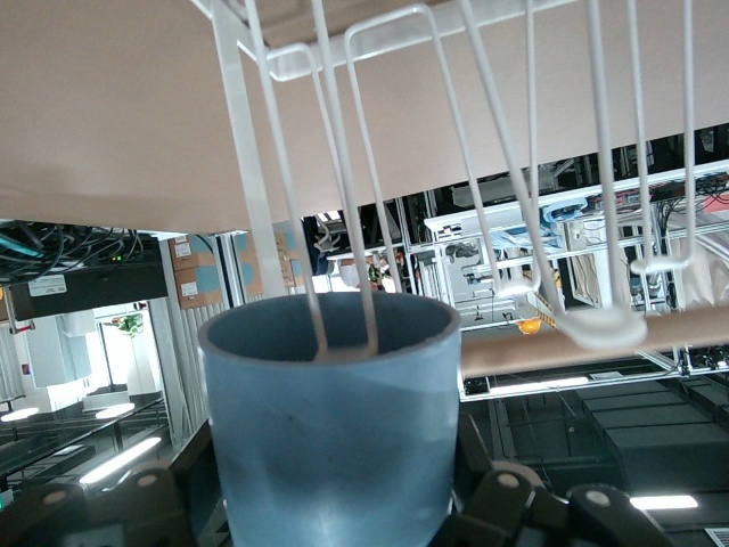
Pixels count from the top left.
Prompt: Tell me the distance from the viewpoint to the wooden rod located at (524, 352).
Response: 6.5 inches

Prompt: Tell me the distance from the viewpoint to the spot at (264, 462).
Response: 3.7 inches

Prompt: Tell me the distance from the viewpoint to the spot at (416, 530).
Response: 4.1 inches

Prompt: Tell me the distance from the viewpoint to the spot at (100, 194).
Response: 18.3 inches

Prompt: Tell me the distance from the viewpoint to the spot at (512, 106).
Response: 16.9 inches

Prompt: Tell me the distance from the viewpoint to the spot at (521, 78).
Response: 14.0 inches

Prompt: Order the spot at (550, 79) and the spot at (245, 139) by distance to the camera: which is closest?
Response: the spot at (245, 139)

